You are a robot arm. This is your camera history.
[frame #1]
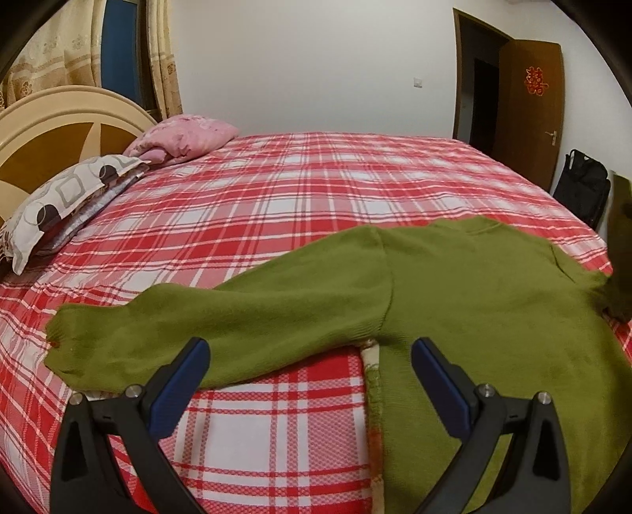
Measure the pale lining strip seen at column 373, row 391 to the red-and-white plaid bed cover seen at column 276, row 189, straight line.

About 0.39 m

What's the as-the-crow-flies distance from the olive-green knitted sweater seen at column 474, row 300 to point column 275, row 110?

About 1.92 m

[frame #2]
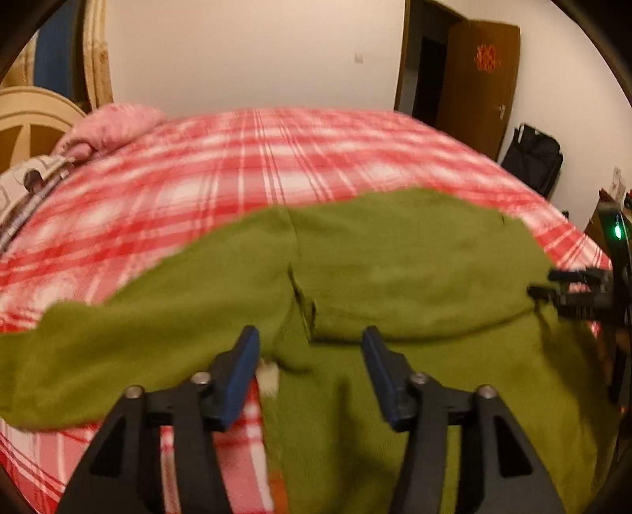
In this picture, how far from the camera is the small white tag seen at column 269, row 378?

About 0.14 m

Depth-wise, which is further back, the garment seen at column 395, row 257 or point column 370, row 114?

Point column 370, row 114

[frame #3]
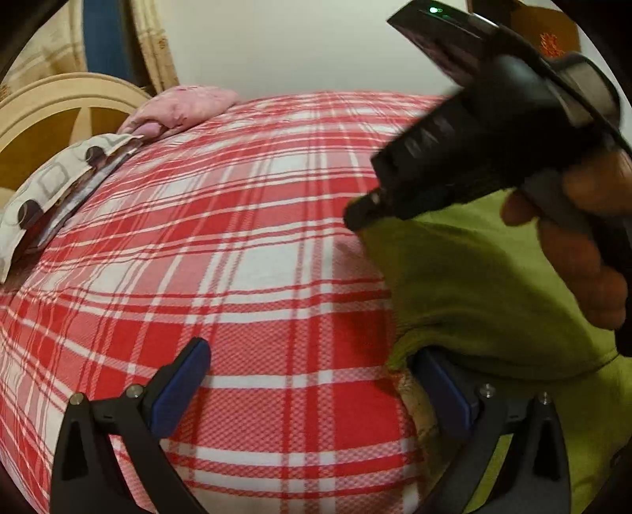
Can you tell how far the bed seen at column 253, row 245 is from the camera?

About 0.18 m

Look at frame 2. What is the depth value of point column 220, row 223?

About 0.26 m

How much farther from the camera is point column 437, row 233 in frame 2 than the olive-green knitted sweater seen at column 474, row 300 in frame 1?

0.05 m

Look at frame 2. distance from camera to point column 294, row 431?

About 0.11 m

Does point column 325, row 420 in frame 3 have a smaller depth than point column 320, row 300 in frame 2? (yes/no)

Yes

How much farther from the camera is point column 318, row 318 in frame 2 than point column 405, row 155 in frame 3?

0.07 m

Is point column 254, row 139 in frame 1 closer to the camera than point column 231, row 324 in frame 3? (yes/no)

No

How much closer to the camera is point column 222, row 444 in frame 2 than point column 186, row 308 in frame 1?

0.09 m

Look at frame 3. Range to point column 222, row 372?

About 0.12 m

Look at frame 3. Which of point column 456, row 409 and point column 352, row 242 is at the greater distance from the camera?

Point column 352, row 242

